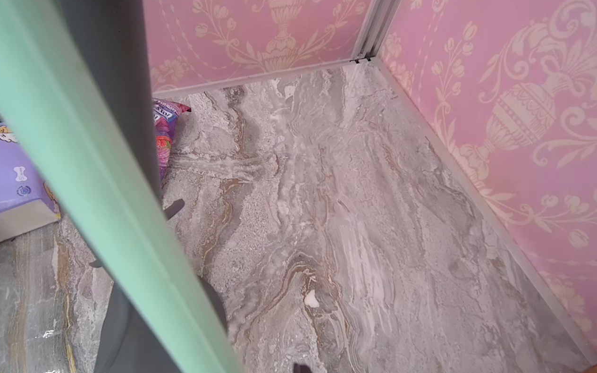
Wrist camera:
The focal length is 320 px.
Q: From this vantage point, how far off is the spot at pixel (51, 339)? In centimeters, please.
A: 31.8 centimetres
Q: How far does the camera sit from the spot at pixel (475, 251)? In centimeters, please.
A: 50.2 centimetres
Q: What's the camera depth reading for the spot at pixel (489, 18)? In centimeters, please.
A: 51.7 centimetres
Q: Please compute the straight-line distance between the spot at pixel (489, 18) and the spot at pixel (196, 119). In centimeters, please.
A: 46.3 centimetres
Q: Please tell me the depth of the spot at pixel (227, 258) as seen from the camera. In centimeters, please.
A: 41.2 centimetres
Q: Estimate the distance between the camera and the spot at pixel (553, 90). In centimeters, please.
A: 46.2 centimetres
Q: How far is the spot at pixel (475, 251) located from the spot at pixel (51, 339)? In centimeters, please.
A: 57.1 centimetres
